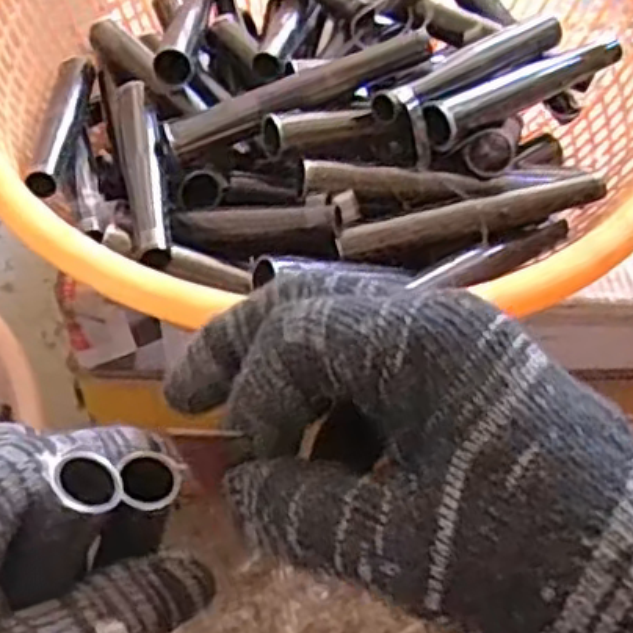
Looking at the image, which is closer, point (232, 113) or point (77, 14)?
point (232, 113)

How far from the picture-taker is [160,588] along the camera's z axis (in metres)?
0.243

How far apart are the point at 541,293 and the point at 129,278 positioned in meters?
0.195

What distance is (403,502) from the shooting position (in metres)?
0.212

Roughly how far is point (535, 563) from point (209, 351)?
10.2 cm

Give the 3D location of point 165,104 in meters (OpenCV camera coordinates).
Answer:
(-0.089, -0.126, 0.522)

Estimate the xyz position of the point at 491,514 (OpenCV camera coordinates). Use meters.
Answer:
(0.038, 0.043, 0.204)

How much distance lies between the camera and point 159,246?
422 millimetres

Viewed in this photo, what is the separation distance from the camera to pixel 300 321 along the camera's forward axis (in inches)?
8.86

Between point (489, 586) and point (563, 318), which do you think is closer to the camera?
point (489, 586)

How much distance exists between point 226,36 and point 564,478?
419 mm

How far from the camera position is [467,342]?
0.212 metres

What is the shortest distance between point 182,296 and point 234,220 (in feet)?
0.280

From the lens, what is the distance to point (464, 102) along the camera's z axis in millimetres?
478

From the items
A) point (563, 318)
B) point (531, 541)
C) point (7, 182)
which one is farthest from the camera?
point (563, 318)

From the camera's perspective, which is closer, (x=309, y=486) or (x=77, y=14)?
(x=309, y=486)

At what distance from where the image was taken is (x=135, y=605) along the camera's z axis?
239 millimetres

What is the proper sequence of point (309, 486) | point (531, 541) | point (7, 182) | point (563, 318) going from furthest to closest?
point (563, 318), point (7, 182), point (309, 486), point (531, 541)

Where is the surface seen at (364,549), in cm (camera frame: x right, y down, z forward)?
(1.1, 5.3, 21.2)

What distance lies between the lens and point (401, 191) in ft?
1.540

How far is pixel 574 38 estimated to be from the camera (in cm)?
58.5

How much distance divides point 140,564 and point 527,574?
10.2 cm

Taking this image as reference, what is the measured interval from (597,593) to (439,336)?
6.3 cm
